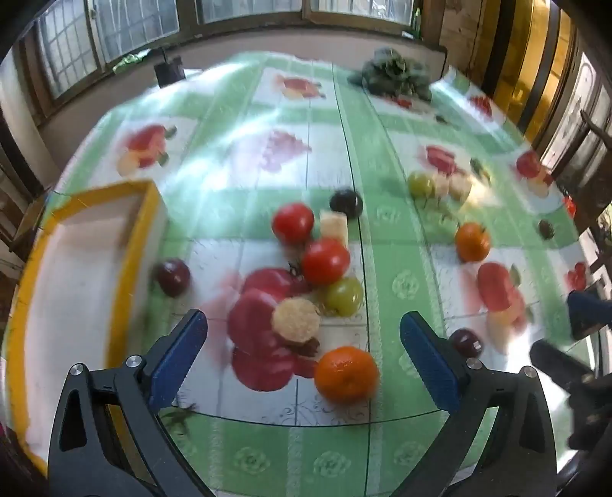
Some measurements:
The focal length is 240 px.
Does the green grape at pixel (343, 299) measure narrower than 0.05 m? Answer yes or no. Yes.
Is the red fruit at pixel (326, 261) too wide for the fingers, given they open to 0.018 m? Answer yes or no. Yes.
